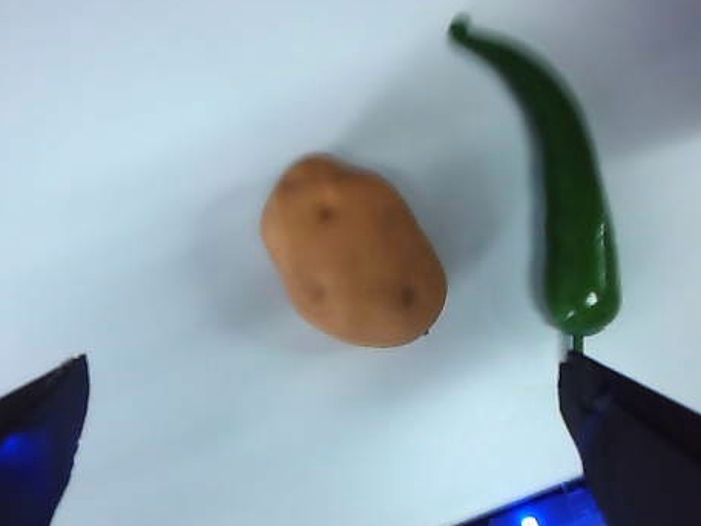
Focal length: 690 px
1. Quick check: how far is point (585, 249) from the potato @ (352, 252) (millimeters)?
104 millimeters
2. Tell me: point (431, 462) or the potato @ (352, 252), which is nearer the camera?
The potato @ (352, 252)
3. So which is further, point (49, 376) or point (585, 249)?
Point (585, 249)
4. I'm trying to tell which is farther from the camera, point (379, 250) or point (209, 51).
Point (209, 51)
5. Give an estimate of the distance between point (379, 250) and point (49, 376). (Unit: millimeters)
182 millimeters
